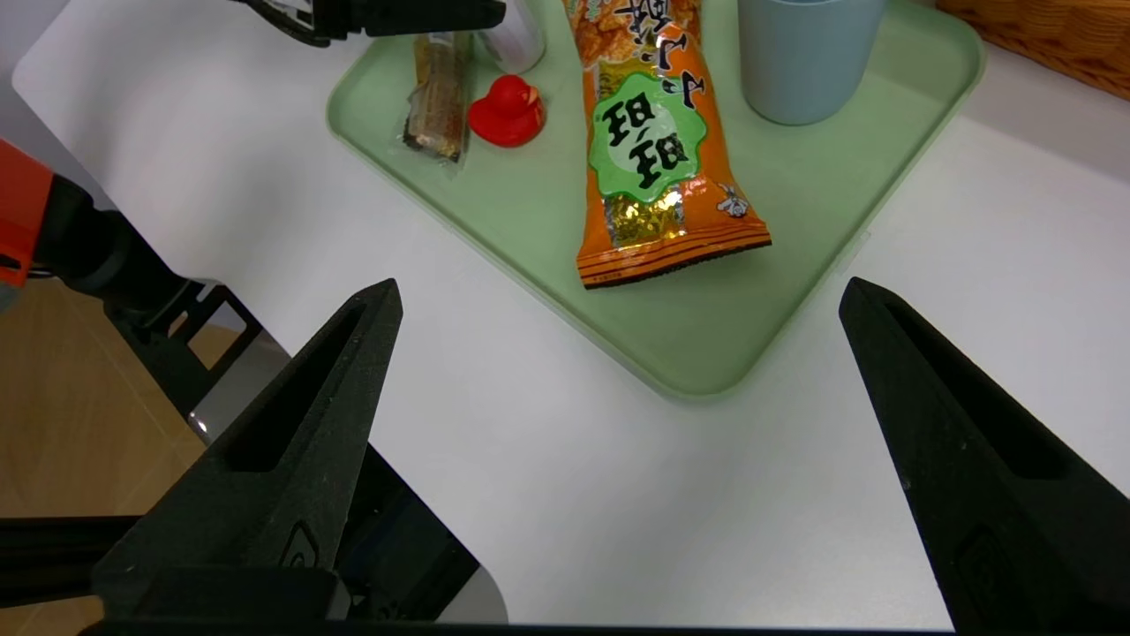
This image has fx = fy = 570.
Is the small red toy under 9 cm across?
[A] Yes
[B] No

A

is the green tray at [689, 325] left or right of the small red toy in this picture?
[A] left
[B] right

B

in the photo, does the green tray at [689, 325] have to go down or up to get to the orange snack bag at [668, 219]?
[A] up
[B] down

A

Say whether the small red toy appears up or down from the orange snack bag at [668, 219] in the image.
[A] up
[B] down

A

